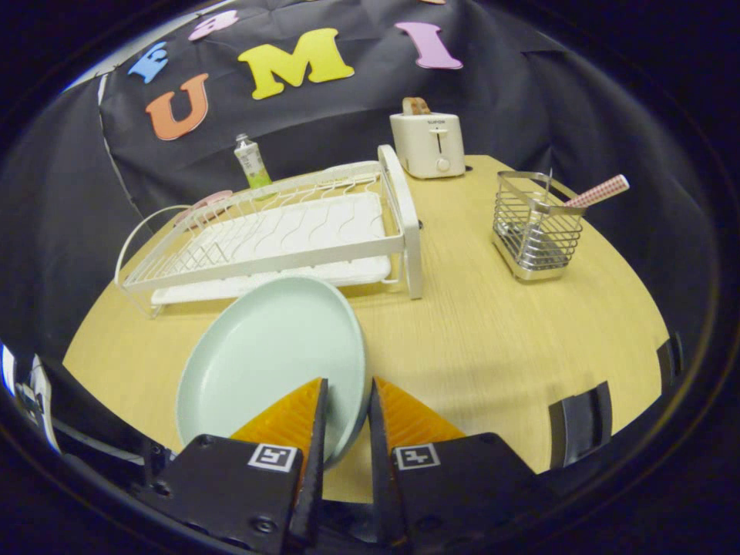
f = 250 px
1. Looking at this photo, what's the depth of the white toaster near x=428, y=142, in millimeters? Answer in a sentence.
Relative to the camera, the white toaster near x=428, y=142 sits at a depth of 420 mm.
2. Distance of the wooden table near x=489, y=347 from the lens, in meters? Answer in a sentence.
Measured from the camera, the wooden table near x=489, y=347 is 0.189 m away.
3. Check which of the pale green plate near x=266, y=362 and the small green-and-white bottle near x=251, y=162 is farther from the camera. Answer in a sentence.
Comparing the small green-and-white bottle near x=251, y=162 and the pale green plate near x=266, y=362, the more distant object is the small green-and-white bottle.
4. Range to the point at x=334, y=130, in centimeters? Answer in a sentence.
The point at x=334, y=130 appears at a camera distance of 65.9 cm.
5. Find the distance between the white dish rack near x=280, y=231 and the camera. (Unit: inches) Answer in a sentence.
The white dish rack near x=280, y=231 is at a depth of 15.4 in.
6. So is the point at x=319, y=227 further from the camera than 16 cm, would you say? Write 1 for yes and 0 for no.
1
